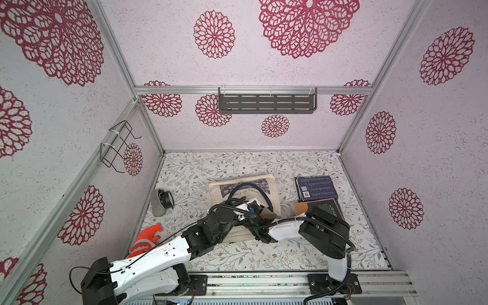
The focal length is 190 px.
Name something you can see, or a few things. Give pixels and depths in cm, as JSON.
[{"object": "blue book held upright", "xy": [307, 187], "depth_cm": 99.6}, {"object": "red toy figure", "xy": [146, 240], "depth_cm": 79.5}]
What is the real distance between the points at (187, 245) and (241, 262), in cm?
38.3
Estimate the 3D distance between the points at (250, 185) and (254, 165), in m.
0.356
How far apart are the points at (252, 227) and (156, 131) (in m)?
0.837
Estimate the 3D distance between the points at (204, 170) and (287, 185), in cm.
49.9
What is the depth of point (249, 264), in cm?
80.6
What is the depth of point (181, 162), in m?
1.179
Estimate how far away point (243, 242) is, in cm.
86.6
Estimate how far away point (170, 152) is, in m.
1.259
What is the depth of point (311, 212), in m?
0.540
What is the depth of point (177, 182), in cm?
107.9
